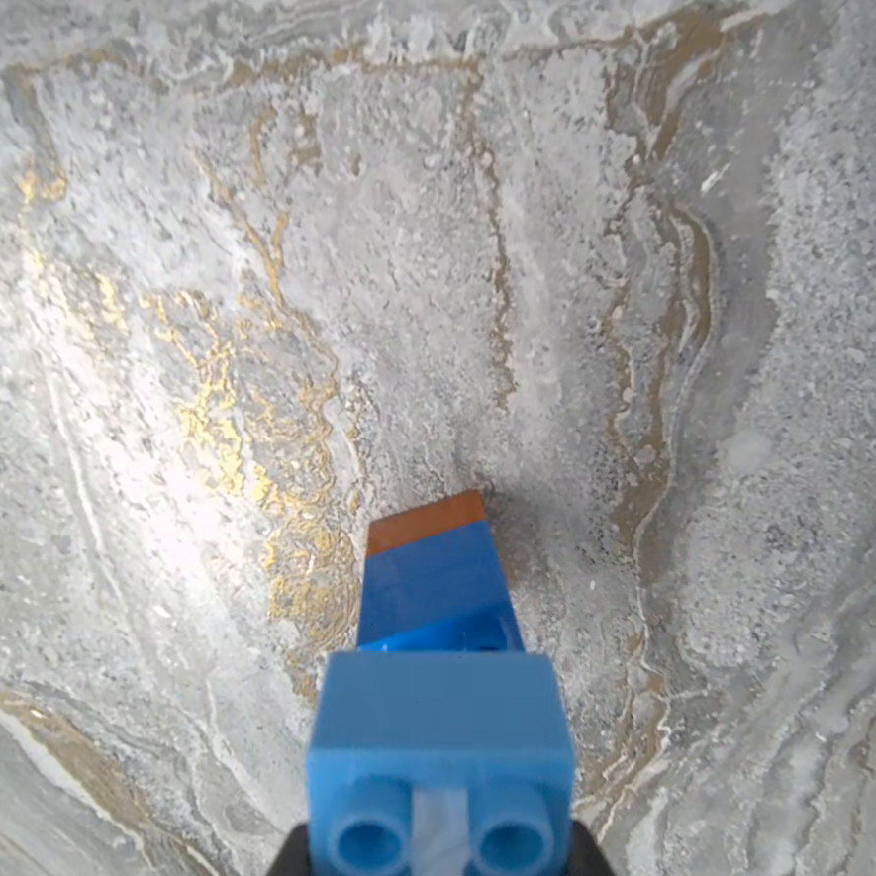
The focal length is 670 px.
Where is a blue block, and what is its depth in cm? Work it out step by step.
Position in the image: (443, 762)
Edges: (314, 870), (562, 872)
Size in pixels = √((562 - 314)² + (872 - 870)²) = 248 px
True size ≈ 3.0 cm
Distance = focal length × true size / size in pixels = 670 × 3.0 / 248 = 8.1 cm
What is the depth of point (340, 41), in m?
0.146
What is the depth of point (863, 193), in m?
0.165
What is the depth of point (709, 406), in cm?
17.9
